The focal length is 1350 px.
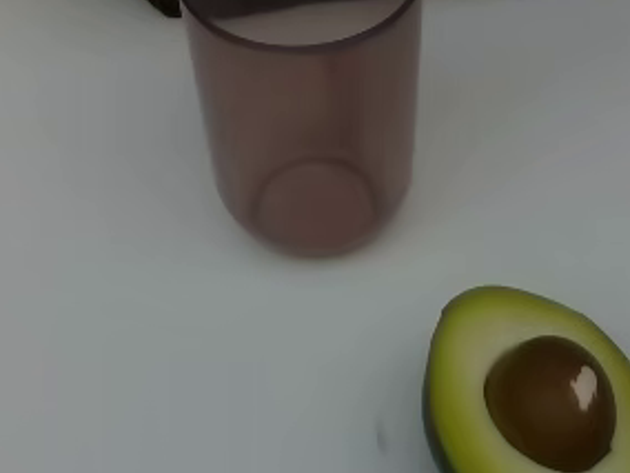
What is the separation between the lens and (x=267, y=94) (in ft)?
1.235

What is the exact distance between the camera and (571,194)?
46.6cm

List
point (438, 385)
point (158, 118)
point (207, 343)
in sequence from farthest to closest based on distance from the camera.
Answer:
point (158, 118) → point (207, 343) → point (438, 385)

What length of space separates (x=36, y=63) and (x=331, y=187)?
148mm

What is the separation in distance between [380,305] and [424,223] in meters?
0.038

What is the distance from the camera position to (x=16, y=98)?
49.4 centimetres

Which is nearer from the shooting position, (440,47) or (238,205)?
(238,205)

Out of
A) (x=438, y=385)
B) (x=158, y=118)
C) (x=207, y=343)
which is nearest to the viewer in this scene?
(x=438, y=385)

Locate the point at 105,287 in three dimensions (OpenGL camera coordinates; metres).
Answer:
(-0.068, -0.017, -0.441)

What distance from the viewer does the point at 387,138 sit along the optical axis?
41.2cm

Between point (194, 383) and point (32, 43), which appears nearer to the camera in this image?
point (194, 383)

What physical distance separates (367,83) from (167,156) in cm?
11.6

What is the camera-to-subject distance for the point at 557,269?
0.445m

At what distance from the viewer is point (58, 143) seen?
1.575 feet

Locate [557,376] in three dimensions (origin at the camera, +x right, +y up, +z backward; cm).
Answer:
(6.6, -3.8, -36.1)

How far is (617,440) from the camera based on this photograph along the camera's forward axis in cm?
36.3

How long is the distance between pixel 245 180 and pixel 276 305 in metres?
0.044

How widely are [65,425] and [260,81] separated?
0.122 metres

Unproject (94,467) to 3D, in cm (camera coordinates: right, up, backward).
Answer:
(-6.6, -6.9, -39.9)

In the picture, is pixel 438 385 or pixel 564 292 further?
pixel 564 292

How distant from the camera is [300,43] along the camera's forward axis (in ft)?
1.301

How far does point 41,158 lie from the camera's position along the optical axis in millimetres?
476

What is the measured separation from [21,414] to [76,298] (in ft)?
0.148
